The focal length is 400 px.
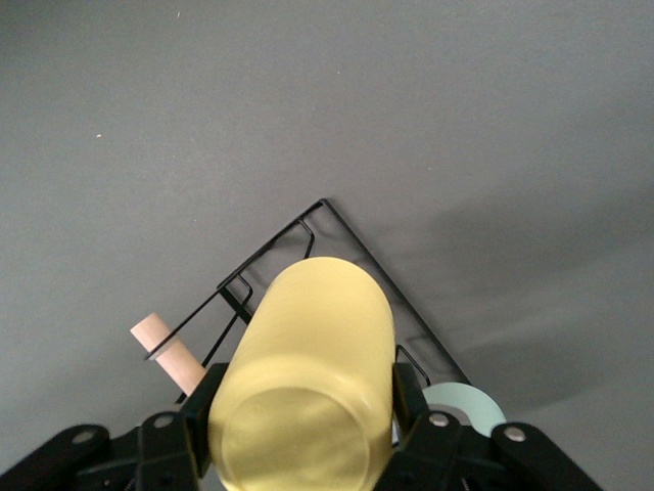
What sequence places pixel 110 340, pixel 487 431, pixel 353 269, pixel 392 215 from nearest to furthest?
pixel 353 269 < pixel 487 431 < pixel 392 215 < pixel 110 340

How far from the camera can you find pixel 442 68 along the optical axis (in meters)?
0.295

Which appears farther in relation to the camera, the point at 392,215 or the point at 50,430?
the point at 50,430

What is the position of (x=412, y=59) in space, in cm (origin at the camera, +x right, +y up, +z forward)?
(6.2, 14.1, 29.7)

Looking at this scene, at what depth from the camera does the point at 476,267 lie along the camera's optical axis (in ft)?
1.087

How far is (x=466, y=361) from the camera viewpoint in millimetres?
356

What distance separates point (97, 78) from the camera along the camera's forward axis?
1.112 ft

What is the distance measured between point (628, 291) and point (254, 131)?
332 mm

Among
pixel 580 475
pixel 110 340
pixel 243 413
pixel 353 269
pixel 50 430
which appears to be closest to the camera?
pixel 580 475

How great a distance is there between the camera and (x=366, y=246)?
0.342m

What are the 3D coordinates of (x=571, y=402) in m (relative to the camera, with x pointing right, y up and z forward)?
(0.217, -0.139, 0.351)

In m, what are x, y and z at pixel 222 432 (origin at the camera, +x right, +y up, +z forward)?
(-0.032, -0.055, 0.118)

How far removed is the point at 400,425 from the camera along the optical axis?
0.420ft

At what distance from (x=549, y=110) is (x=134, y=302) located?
405 mm

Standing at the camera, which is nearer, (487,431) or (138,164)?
(487,431)

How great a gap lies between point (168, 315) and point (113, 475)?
30.9cm

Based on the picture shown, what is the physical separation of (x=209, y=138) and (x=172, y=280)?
14.2cm

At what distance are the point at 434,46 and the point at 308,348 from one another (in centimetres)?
26.3

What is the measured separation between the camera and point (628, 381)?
13.26 inches

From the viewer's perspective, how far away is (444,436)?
105 millimetres

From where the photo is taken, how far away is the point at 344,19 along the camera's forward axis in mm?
296

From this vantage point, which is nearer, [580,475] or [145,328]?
[580,475]

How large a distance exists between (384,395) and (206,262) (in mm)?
284
